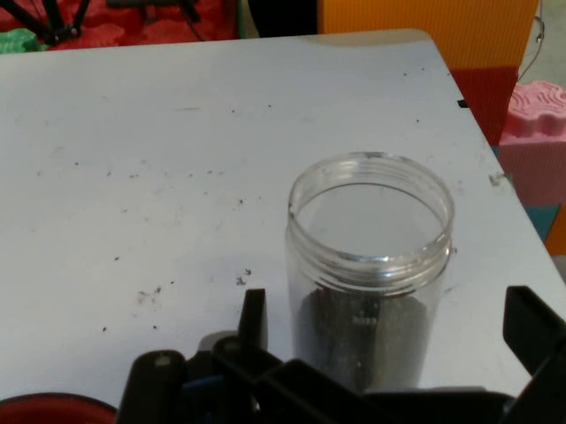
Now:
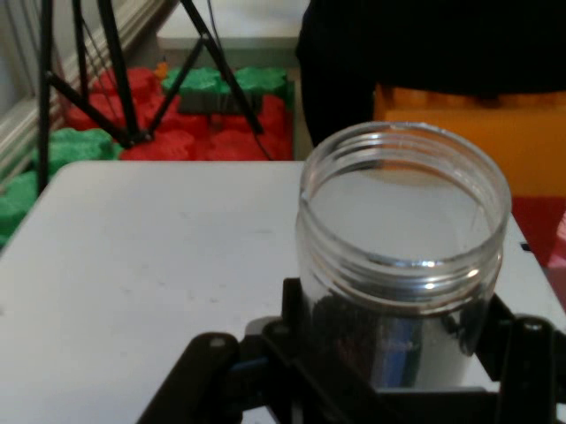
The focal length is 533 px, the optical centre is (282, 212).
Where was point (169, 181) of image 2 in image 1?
[90, 67]
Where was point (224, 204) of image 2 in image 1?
[149, 86]
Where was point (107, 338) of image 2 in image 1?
[21, 219]
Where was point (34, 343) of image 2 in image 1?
out of view
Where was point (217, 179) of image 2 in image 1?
[142, 62]
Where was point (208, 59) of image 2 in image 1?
out of view
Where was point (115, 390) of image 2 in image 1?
[28, 266]
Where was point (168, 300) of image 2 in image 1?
[87, 180]
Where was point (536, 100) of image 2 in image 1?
out of view
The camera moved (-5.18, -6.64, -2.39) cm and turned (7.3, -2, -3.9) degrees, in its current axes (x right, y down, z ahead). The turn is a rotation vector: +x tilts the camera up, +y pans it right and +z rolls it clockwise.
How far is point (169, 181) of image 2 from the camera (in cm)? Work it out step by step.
Same point in image 1: (90, 67)
Lens distortion: small
With the camera's turn undone = (90, 67) rotated by (-7.3, 2, 3.9) degrees = (123, 128)
Shift in y = 128 - 181 = -53 px
Pixels from centre = 128 - 212 = -84 px
Depth = (focal length * move down - pixels from centre * move ahead) / shift = (533 * (-6.64) - (-84) * (-2.39)) / (-53) = (-3539.12 - 200.76) / (-53) = -3739.88 / (-53) = 70.6 cm
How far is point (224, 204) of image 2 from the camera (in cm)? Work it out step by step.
Same point in image 1: (149, 86)
Lens distortion: small
With the camera's turn undone = (149, 86) rotated by (-7.3, 2, 3.9) degrees = (178, 149)
Shift in y = 149 - 204 = -55 px
Pixels from centre = 149 - 212 = -63 px
Depth = (focal length * move down - pixels from centre * move ahead) / shift = (533 * (-6.64) - (-63) * (-2.39)) / (-55) = (-3539.12 - 150.57) / (-55) = -3689.69 / (-55) = 67.1 cm
